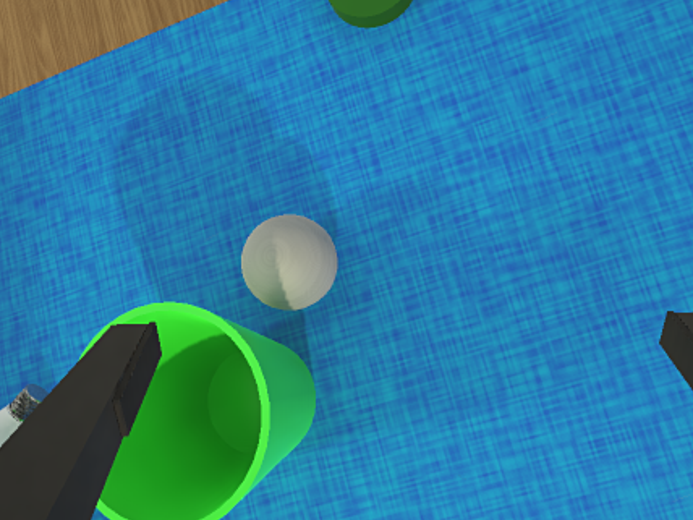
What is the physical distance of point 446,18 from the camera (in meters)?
0.311

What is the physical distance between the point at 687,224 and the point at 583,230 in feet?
0.137

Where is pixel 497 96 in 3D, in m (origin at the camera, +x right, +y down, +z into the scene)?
(0.070, -0.076, 0.299)

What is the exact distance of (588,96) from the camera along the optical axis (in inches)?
11.33

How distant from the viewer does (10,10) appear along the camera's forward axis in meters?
1.589

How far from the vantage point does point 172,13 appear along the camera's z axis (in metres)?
1.466

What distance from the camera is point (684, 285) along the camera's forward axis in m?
0.267

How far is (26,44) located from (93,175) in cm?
143.5

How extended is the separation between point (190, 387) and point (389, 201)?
12.6cm

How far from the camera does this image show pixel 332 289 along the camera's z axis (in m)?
0.307

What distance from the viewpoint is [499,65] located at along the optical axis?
11.83 inches

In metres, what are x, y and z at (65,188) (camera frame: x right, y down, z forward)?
(-0.151, -0.038, 0.355)

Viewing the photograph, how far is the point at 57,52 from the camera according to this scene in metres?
1.535

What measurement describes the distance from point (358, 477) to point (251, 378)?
6.7cm
